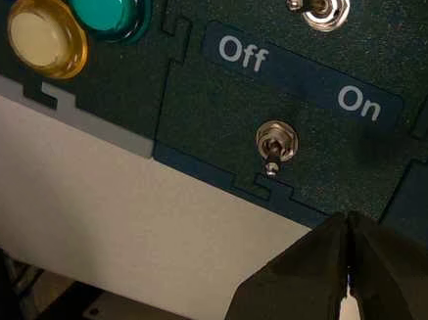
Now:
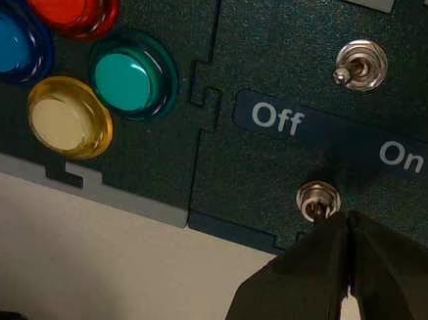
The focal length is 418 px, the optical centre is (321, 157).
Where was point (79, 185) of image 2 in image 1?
[53, 106]
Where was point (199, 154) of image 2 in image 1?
[167, 83]
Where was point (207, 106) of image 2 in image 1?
[177, 35]
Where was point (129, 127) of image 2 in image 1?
[103, 50]
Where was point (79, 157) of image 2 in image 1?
[54, 76]
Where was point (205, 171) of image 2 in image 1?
[171, 102]
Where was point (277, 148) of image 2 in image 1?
[241, 84]
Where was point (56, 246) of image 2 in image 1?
[42, 184]
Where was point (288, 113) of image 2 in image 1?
[253, 48]
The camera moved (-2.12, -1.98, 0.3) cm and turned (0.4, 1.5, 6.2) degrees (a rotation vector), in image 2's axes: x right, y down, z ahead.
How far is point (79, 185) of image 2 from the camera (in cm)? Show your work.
Match in image 1: (53, 106)
Lens distortion: small
Corrected for the turn = (53, 106) rotated by (-0.4, -1.5, -6.2) degrees = (34, 138)
Disparity in y = 138 - 185 = -47 px
Pixels from centre = 138 - 157 = -19 px
Depth = (focal length · move down - pixels from centre · move ahead) / disparity = (418 · (-1.98) - (-19) · 0.3) / (-47) = (-827.64 - (-5.7)) / (-47) = -821.94 / (-47) = 17.5 cm
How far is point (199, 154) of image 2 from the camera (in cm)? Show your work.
Match in image 1: (167, 83)
Lens distortion: small
Corrected for the turn = (167, 83) rotated by (-0.4, -1.5, -6.2) degrees = (148, 103)
Disparity in x = 148 - 199 = -51 px
Pixels from centre = 148 - 321 = -173 px
Depth = (focal length · move right - pixels from centre · move ahead) / disparity = (418 · (-2.12) - (-173) · 0.3) / (-51) = (-886.16 - (-51.9)) / (-51) = -834.26 / (-51) = 16.4 cm
